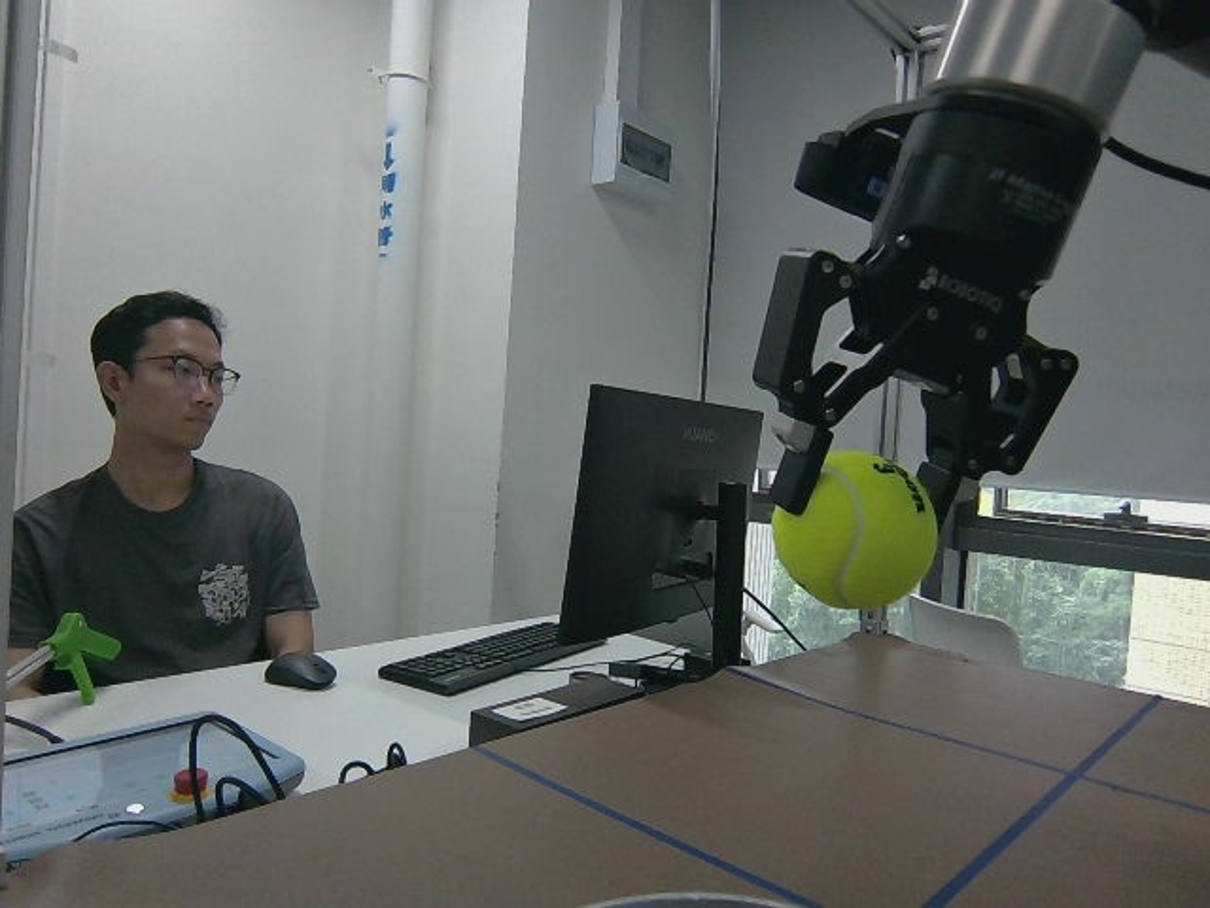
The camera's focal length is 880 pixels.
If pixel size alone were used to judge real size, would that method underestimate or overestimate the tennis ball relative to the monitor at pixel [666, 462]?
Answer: overestimate
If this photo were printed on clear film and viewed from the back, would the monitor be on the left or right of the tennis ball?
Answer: right
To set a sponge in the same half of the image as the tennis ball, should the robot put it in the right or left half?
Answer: right
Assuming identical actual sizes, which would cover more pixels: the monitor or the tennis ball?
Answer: the tennis ball
